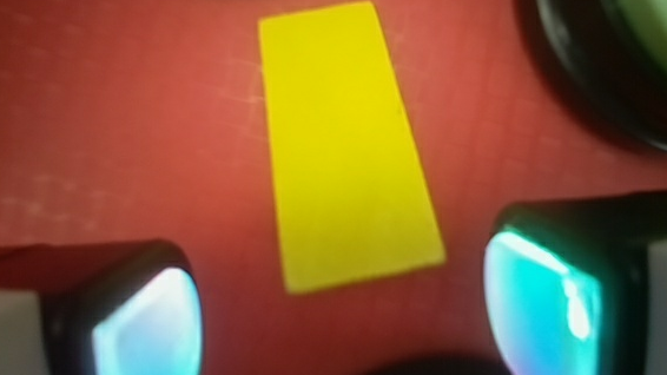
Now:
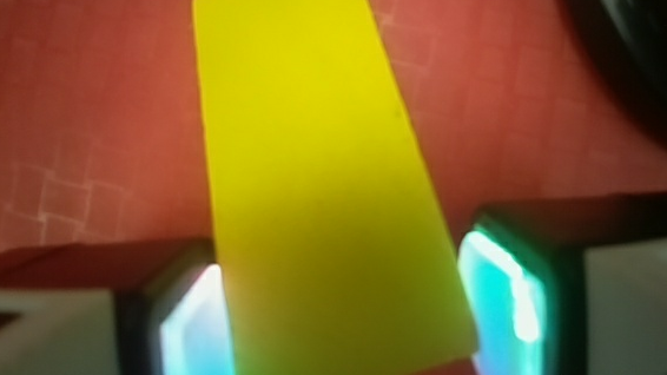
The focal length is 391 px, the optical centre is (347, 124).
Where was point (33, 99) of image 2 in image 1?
[134, 82]
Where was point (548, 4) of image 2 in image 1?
[512, 32]
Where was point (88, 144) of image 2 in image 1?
[178, 117]
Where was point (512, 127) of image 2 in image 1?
[484, 117]
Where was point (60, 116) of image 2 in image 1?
[156, 96]
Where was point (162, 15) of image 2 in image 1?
[237, 27]
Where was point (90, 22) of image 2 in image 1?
[182, 29]
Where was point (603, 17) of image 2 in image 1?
[547, 42]
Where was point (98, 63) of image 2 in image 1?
[188, 58]
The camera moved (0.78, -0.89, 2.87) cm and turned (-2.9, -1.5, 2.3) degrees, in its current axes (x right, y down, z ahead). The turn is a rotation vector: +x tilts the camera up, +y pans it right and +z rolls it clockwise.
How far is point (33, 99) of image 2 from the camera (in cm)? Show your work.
Match in image 1: (134, 82)
Lens distortion: too large to triangulate
Estimated depth ≈ 7.2 cm
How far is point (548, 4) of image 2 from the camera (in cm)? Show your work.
Match in image 1: (512, 32)
Lens distortion: small
Corrected for the turn = (512, 32) rotated by (2.9, 1.5, -2.3) degrees = (522, 3)
Disparity in x = 522 - 548 = -26 px
Pixels from centre = 522 - 347 = 175 px
Depth = (focal length * move right - pixels from centre * move ahead) / disparity = (391 * 0.78 - 175 * 2.87) / (-26) = (304.98 - 502.25) / (-26) = -197.27 / (-26) = 7.6 cm
